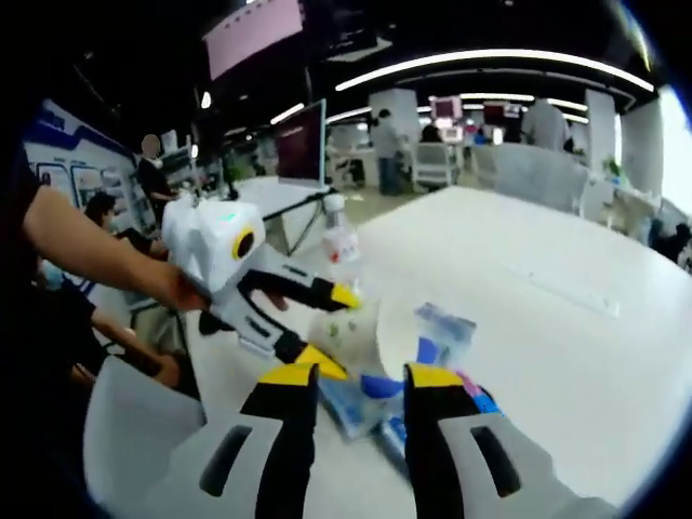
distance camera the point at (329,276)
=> Roughly 48.9 cm.
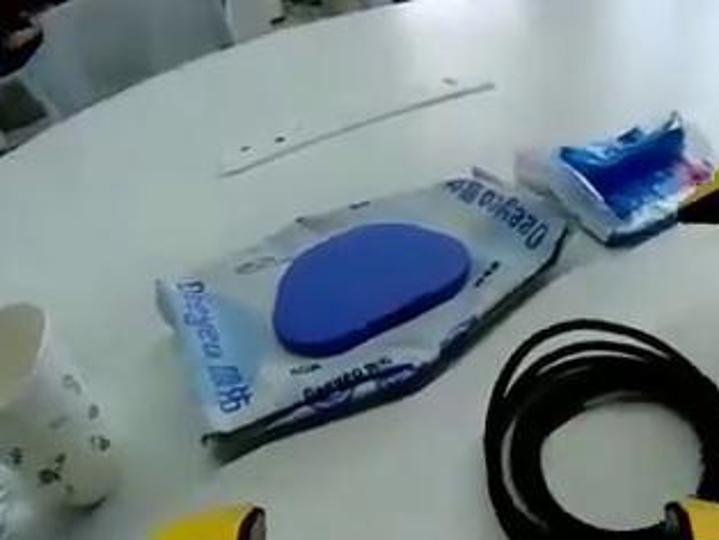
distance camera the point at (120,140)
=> Roughly 57.2 cm.
